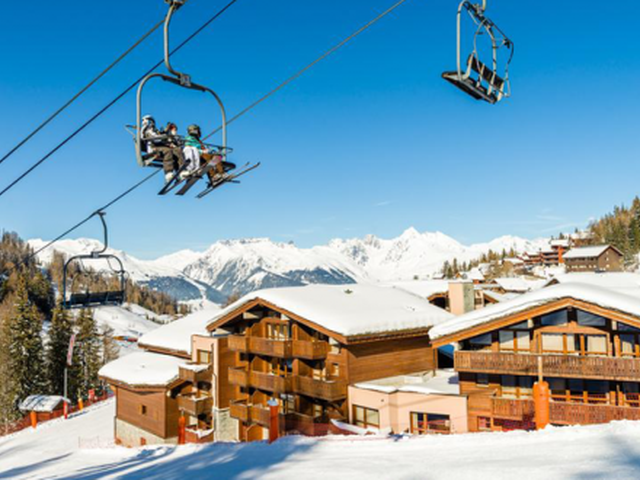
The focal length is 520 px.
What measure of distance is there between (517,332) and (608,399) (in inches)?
171

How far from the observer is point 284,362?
30422 mm

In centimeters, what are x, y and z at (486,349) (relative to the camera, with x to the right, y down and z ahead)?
(783, 518, 2498)

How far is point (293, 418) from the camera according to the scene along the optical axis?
28.0 meters

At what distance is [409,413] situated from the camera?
2475cm

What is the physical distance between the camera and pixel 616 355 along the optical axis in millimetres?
22311

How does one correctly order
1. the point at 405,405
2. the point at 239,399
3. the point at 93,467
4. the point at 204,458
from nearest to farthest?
1. the point at 204,458
2. the point at 93,467
3. the point at 405,405
4. the point at 239,399

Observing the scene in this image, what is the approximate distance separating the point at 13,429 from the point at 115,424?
13219 millimetres

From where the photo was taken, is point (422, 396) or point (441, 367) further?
point (441, 367)

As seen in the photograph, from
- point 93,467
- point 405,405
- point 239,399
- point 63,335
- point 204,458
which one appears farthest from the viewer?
point 63,335

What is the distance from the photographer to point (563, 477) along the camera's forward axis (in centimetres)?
900

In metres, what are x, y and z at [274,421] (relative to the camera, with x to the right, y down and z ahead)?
(-1.50, 5.89, 16.92)

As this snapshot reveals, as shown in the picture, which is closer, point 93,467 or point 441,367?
point 93,467

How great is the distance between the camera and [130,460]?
18999 millimetres

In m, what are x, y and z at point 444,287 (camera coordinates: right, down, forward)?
(10.93, 4.17, 46.60)

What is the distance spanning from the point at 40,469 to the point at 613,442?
22.3 meters

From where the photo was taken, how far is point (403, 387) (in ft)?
83.1

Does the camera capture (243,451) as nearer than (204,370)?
Yes

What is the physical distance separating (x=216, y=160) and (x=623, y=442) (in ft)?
34.9

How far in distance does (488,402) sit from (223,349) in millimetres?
16582

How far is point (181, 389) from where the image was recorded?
34696mm

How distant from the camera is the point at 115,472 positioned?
16639 millimetres

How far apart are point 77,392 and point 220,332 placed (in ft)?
84.4
